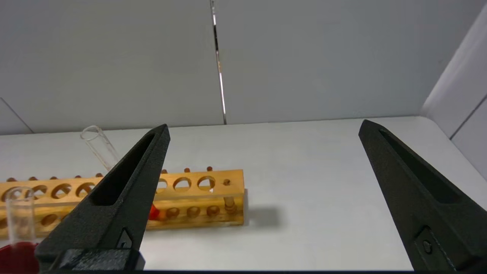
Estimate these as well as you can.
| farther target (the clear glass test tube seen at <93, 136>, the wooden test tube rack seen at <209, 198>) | The wooden test tube rack. |
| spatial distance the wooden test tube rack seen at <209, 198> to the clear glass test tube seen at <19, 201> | 0.22m. |
